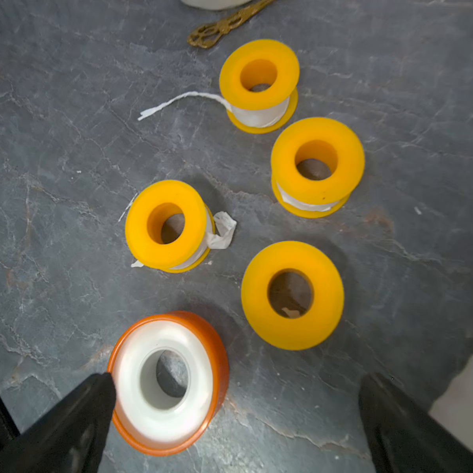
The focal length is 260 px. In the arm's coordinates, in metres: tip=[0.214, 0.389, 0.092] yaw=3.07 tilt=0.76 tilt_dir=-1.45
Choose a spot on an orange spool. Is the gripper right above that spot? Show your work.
Orange spool: at (184, 324)
Spot straight below the gripper: (260, 355)
Offset right in the image ≈ -0.042 m
Offset up in the image ≈ 0.018 m
Image right, in the arm's axes = (cos(yaw), sin(yaw)) = (cos(3.07), sin(3.07)) = (-0.997, 0.072)
Image up, in the arm's axes = (-sin(yaw), cos(yaw)) = (-0.072, -0.997)
Move = offset right × image right + offset up × image up = -0.042 × (-0.997, 0.072) + 0.018 × (-0.072, -0.997) = (0.041, -0.021) m
Target = tip + move = (0.214, 0.389) + (0.041, -0.021) = (0.255, 0.368) m
Distance to move = √(0.041² + (-0.021)²) = 0.046 m
Lined up (within 0.02 m)? 0.046 ≥ 0.02, so no
